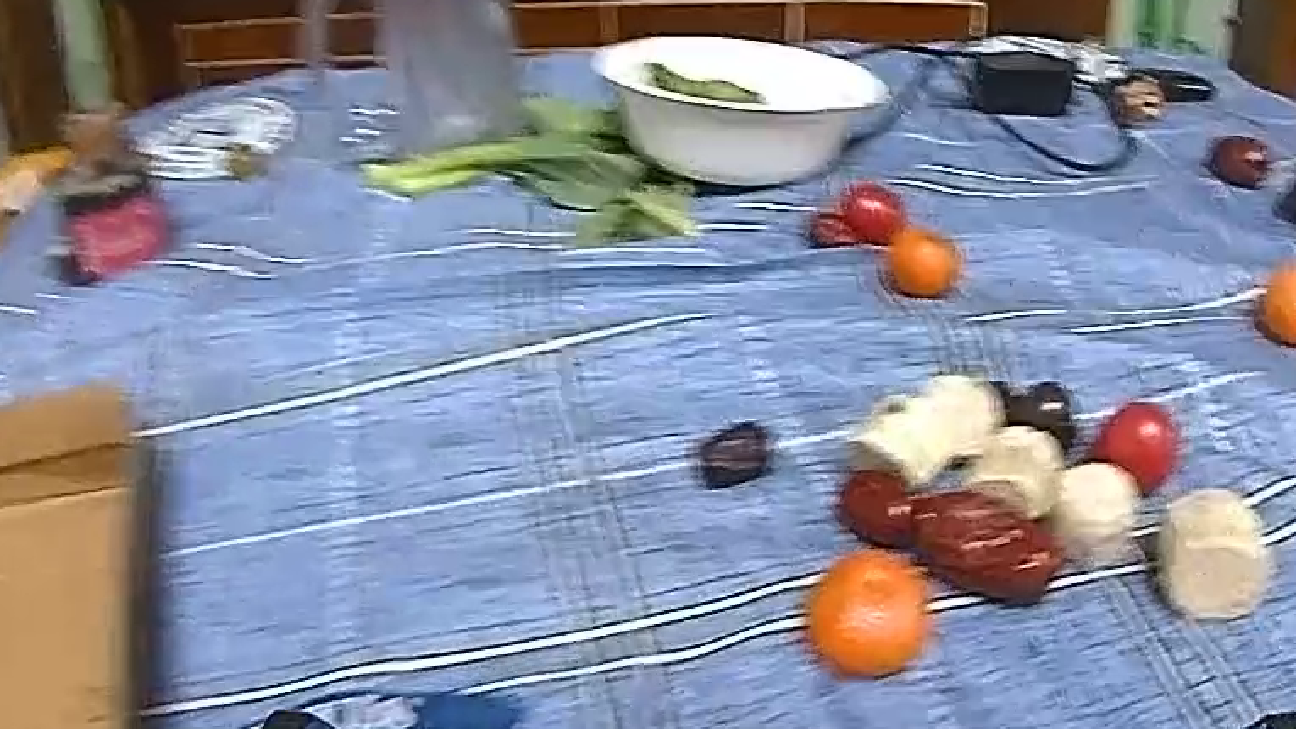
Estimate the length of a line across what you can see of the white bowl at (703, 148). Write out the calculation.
Actual span ≈ 12.4 cm
Edge pixels: (618, 99), (862, 126)
Apparent span = √((862 − 618)² + (126 − 99)²) = 245 px
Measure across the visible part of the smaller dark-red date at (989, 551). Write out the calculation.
Actual span ≈ 4.4 cm
Edge pixels: (916, 508), (1048, 585)
Apparent span = √((1048 − 916)² + (585 − 508)²) = 153 px
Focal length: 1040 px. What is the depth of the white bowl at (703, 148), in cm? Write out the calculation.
Depth = focal length × actual span / apparent span = 1040 × 12.4 / 245 = 52.6 cm
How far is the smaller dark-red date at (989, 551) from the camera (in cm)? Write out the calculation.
Depth = focal length × actual span / apparent span = 1040 × 4.4 / 153 = 29.9 cm
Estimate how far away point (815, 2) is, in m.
1.031
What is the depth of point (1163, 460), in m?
0.323
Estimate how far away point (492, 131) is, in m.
0.547
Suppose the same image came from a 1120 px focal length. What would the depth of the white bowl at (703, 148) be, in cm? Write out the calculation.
Depth = focal length × actual span / apparent span = 1120 × 12.4 / 245 = 56.7 cm
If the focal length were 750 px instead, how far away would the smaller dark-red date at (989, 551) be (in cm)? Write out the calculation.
Depth = focal length × actual span / apparent span = 750 × 4.4 / 153 = 21.6 cm
